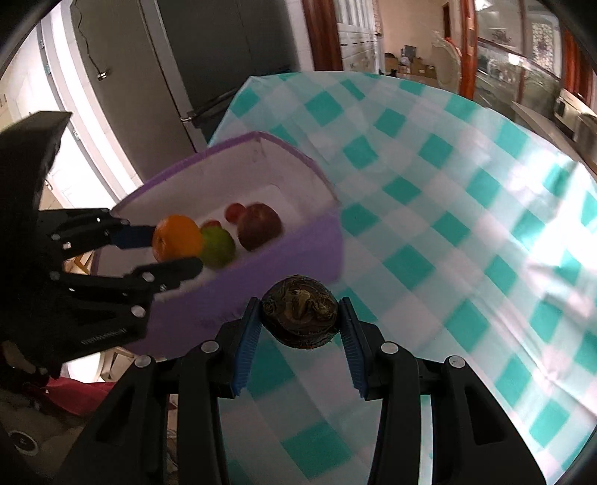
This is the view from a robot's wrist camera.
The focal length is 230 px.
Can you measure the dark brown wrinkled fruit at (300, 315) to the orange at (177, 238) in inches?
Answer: 4.0 inches
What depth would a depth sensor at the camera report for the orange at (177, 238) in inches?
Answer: 5.7 inches
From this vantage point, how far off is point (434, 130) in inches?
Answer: 13.1 inches
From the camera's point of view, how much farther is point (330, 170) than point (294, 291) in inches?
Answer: 11.8 inches
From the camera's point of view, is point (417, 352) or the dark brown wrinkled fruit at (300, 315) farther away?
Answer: point (417, 352)
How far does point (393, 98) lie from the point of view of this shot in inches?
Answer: 14.6 inches
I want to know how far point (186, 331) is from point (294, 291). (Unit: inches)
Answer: 6.2 inches
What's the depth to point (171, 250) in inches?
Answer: 5.6 inches
